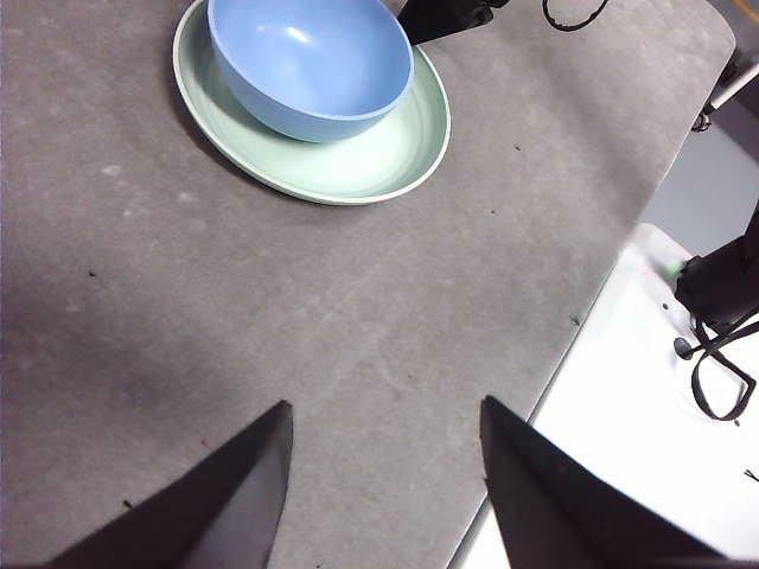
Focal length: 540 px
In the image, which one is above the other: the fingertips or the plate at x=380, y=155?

the plate at x=380, y=155

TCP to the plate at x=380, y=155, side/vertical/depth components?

1cm to the left, 2cm up, 31cm forward

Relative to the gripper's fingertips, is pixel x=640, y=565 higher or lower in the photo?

lower

